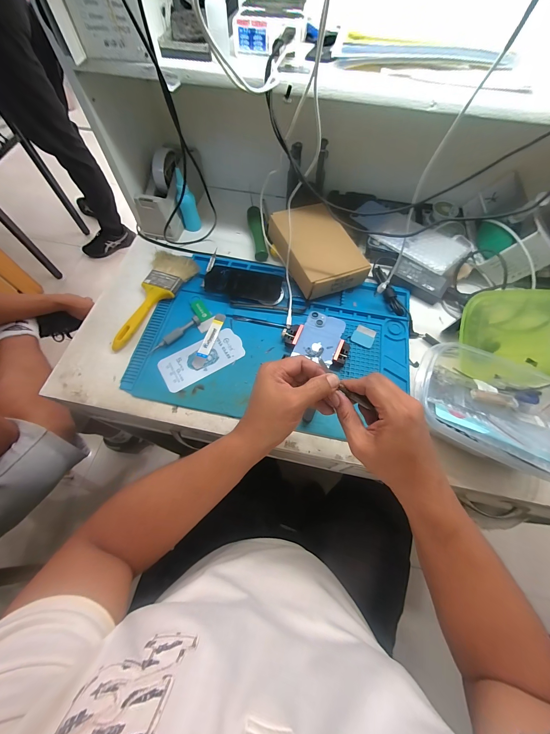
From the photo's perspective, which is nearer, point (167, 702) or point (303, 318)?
point (167, 702)

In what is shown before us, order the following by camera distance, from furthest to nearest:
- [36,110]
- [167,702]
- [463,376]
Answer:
[36,110]
[463,376]
[167,702]

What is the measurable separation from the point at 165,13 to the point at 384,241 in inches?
18.60

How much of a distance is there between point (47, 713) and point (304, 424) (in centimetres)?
34.7

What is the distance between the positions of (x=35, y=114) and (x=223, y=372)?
4.433 ft

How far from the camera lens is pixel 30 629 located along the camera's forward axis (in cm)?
21.7

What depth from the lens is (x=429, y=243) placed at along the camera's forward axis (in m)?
0.529

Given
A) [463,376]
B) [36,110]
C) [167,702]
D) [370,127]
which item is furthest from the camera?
[36,110]

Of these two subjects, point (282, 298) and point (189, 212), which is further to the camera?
point (189, 212)

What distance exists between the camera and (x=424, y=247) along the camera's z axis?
0.527m

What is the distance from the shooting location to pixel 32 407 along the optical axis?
537 mm

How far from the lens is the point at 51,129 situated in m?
1.081

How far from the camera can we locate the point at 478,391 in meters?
0.387

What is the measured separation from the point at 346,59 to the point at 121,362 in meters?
0.555

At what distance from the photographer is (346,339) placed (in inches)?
19.63

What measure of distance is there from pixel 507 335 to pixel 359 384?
39.7 centimetres

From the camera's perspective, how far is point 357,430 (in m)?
0.302

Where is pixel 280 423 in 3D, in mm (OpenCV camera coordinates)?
(7, 64, 309)

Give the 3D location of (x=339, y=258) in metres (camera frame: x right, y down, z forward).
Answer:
(0.120, -0.202, 0.504)

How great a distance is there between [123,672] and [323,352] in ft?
1.341

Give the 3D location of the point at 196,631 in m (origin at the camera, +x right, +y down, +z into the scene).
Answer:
(-0.067, 0.224, 0.230)

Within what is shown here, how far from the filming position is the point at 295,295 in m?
0.533

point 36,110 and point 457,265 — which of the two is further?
point 36,110
